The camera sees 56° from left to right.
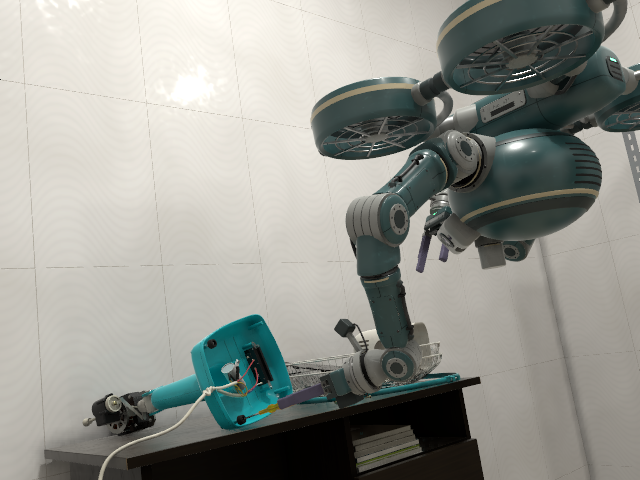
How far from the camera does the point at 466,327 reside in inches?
88.07

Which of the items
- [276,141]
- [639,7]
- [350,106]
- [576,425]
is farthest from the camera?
[576,425]

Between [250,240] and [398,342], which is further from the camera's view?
[250,240]

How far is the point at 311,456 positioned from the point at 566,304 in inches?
66.65

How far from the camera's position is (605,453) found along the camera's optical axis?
2.466m

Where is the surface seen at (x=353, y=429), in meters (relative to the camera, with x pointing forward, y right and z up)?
(1.438, 0.081, -0.457)

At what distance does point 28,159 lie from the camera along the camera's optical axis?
1.388m

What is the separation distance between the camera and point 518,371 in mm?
2374

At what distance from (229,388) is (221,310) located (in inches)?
16.67

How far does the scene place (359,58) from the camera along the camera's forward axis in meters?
2.218

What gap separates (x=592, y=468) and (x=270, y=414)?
6.021 ft

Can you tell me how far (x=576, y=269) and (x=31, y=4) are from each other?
2.234 meters

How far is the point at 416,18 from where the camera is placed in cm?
251.1

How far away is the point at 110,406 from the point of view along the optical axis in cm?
125.1

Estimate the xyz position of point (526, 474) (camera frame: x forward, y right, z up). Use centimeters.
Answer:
(225.4, 77.9, -88.5)

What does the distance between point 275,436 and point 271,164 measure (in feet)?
2.699

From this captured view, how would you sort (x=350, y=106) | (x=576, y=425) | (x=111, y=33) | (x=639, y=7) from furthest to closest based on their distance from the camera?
1. (x=576, y=425)
2. (x=639, y=7)
3. (x=111, y=33)
4. (x=350, y=106)

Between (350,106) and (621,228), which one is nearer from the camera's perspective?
(350,106)

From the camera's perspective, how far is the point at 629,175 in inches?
94.44

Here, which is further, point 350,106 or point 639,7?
point 639,7

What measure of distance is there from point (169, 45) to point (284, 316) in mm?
844

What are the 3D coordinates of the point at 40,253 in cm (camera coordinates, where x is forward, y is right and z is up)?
(135.5, -63.5, -3.1)

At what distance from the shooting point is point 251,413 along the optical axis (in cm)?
120.3
